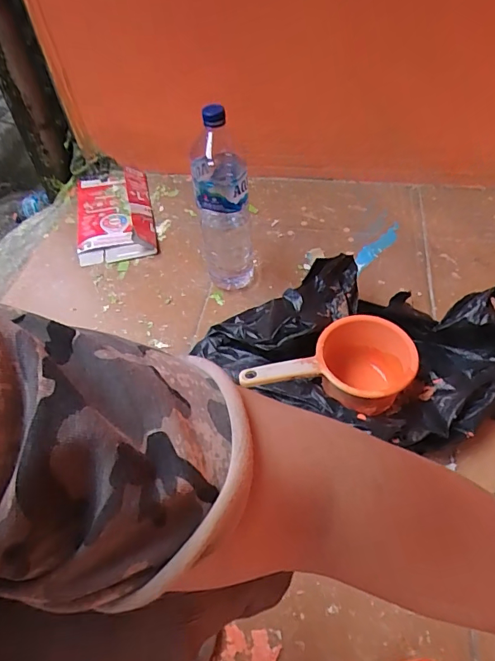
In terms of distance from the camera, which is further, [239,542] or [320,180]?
[320,180]

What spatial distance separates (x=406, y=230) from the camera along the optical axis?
92.7 centimetres

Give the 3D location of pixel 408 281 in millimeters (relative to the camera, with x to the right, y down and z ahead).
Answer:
(301, -91, 821)

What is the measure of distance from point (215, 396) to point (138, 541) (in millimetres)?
60

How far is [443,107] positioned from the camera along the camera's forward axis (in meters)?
0.941

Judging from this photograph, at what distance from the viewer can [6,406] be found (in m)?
0.127

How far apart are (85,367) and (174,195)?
3.226 feet

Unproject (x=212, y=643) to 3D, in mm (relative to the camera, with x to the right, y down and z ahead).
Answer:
(-36, 320, 450)

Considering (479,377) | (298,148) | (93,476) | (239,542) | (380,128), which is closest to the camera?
(93,476)

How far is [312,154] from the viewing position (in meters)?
1.134

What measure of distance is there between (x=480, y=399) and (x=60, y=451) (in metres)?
0.586

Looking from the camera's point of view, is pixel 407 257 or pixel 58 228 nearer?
pixel 407 257

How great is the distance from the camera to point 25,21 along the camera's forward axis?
2.781 feet

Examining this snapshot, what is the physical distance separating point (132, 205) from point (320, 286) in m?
0.527

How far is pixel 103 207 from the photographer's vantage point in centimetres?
104.0

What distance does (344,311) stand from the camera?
679 mm

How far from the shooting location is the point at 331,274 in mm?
683

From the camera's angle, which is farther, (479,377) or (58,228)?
(58,228)

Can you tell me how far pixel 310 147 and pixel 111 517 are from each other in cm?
112.9

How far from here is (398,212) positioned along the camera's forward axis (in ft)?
3.149

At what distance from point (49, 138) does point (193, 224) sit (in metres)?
0.483

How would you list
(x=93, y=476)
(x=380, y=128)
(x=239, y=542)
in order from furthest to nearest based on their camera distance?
(x=380, y=128) > (x=239, y=542) > (x=93, y=476)

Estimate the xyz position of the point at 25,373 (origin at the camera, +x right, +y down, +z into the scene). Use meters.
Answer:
(-0.067, 0.013, 0.132)
